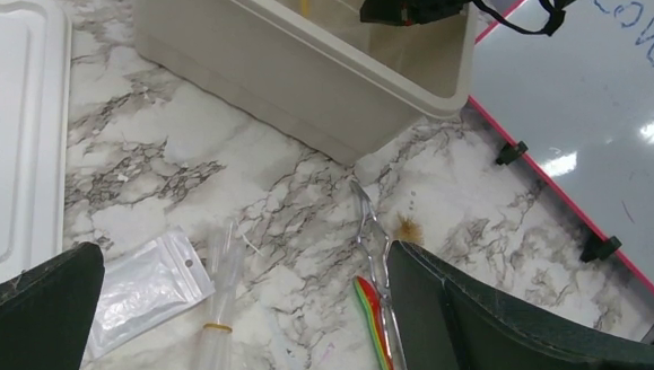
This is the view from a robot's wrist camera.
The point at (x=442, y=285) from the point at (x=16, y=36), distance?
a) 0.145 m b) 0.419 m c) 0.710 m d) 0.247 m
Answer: b)
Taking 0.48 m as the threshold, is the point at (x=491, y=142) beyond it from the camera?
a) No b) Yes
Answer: b)
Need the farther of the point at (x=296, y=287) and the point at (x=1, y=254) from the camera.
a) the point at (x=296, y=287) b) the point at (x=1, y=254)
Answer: a)
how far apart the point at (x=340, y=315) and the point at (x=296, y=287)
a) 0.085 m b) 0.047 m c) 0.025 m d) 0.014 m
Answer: b)
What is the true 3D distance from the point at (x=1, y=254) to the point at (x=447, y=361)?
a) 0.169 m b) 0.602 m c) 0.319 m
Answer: c)
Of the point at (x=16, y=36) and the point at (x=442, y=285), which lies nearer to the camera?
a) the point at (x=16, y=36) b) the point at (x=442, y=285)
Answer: b)
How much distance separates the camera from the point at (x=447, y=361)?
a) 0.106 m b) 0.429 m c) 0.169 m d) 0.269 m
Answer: a)
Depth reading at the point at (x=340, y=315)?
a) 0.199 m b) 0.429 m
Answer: b)
